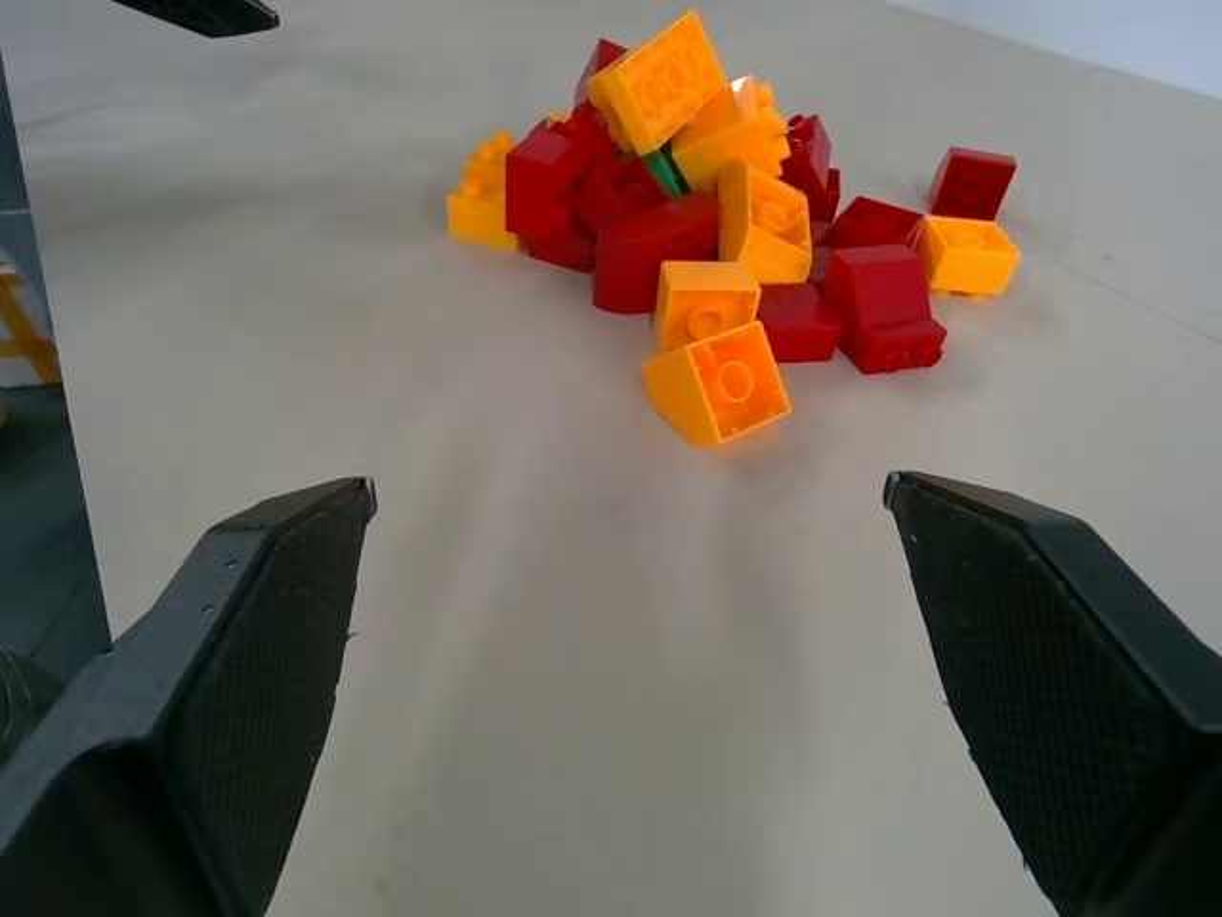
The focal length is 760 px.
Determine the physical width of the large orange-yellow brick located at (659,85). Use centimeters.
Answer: 3.1 centimeters
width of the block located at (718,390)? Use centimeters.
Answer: 3.9 centimeters
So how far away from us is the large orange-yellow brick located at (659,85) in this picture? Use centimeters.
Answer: 27.8 centimeters
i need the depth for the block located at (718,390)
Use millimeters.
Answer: 227 millimeters
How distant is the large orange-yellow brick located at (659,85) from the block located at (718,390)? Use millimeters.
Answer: 128 millimeters
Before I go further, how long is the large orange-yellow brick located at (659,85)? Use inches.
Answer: 2.0 inches
